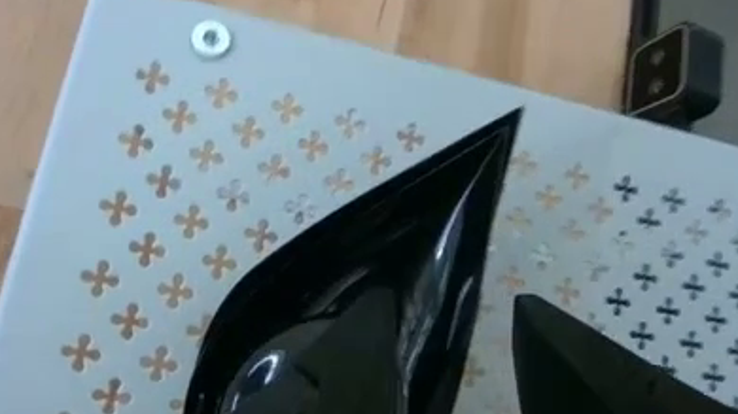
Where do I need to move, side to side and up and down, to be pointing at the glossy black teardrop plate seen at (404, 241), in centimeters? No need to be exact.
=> 1 to the left and 0 up
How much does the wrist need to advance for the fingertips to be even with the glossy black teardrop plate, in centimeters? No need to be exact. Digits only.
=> 3
